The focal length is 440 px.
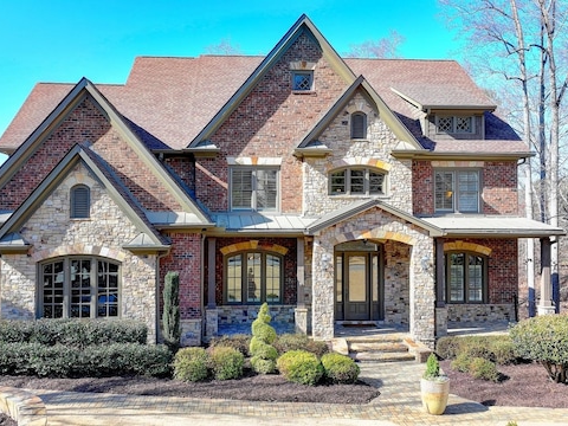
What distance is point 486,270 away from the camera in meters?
16.6

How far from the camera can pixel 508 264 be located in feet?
54.3

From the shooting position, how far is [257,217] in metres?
15.2

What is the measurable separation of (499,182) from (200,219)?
35.7 ft

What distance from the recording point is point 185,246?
13.1m

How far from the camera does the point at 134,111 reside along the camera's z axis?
54.2 ft

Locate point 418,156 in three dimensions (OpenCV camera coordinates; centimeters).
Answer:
(467, -196, 1580)

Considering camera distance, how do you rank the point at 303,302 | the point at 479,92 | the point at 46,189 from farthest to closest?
the point at 479,92 > the point at 303,302 > the point at 46,189

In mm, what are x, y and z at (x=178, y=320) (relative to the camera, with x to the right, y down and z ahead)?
(-2805, 2829, 11586)

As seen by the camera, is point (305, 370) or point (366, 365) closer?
point (305, 370)

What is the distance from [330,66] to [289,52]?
1.55 m

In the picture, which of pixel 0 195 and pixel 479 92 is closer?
pixel 0 195

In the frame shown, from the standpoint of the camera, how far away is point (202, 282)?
14.1 m

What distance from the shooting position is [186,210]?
13.3 metres

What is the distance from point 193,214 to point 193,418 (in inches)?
255

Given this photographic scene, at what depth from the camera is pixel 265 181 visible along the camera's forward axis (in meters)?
15.6

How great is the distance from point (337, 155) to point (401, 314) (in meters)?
5.97

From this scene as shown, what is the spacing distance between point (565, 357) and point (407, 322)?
601 centimetres

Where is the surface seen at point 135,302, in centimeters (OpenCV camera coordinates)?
(-404, 243, 1185)

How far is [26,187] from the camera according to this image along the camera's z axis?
1266 centimetres

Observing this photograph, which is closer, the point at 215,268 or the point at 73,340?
the point at 73,340

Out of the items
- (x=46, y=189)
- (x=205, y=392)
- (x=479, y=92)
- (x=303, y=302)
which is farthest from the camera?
(x=479, y=92)

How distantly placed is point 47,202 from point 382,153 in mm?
10527
